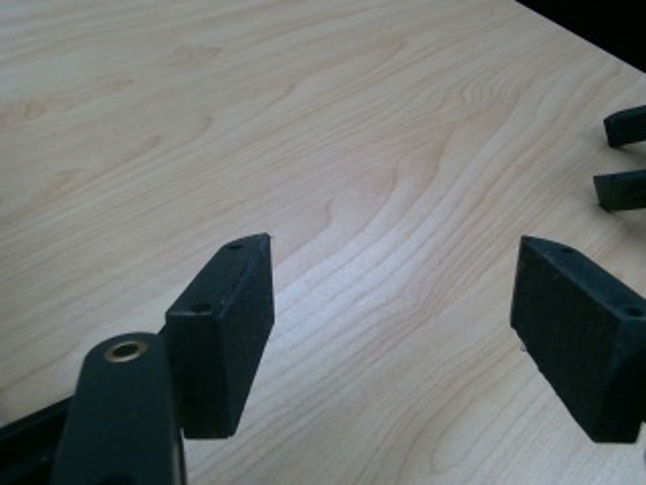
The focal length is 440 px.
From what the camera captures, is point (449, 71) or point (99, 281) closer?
point (99, 281)

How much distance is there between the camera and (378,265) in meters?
0.219

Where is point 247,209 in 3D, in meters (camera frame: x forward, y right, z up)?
(0.233, -0.039, 0.017)

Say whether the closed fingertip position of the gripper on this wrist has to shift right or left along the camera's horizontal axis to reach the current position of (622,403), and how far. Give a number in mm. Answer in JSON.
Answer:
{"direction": "right", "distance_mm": 31}

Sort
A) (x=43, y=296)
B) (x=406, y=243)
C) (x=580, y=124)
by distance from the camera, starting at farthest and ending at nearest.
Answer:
(x=580, y=124) → (x=406, y=243) → (x=43, y=296)

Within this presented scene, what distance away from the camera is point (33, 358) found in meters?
0.179

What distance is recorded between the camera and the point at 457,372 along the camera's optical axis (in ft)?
0.622

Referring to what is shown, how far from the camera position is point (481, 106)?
1.012 ft

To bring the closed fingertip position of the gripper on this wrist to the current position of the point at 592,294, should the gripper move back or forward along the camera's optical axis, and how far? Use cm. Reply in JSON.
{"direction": "back", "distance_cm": 4.2}

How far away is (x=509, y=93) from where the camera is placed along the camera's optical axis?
1.056ft

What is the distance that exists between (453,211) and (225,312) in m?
0.198

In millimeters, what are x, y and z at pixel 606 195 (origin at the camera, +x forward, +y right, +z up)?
(248, 168, 28)

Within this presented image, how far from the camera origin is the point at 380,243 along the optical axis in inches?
8.94

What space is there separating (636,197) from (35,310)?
309 millimetres

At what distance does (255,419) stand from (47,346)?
89 millimetres

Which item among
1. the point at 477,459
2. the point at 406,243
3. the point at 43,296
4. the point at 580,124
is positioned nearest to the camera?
the point at 477,459

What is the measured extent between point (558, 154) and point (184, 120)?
0.795ft

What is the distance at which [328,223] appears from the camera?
0.232 m

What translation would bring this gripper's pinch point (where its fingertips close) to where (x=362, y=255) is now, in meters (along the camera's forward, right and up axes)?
(0.109, 0.003, 0.001)

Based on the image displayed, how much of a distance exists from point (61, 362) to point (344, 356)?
0.113 metres

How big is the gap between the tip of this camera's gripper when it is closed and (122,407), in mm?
71

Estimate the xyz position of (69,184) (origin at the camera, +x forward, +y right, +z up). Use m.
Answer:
(0.232, -0.129, 0.029)

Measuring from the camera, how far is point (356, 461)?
16.6cm

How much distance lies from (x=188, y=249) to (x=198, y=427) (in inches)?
5.91

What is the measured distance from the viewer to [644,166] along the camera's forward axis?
0.288 metres

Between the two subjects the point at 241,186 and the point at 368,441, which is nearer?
the point at 368,441

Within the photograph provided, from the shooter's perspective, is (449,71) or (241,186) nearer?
(241,186)
